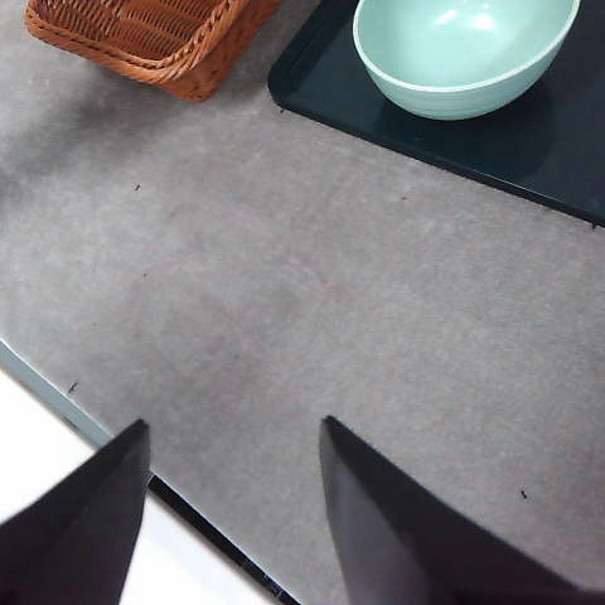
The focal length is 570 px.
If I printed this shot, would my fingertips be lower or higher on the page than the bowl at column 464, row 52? lower
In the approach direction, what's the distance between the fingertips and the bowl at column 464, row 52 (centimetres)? 30.0cm
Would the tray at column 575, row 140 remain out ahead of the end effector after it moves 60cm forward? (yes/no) no
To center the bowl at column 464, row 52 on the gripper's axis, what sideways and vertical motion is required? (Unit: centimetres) right 15.0cm / up 8.8cm
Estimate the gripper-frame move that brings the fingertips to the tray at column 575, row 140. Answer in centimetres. right 19.6cm / up 3.9cm / forward 23.3cm
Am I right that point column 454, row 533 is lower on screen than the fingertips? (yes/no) yes
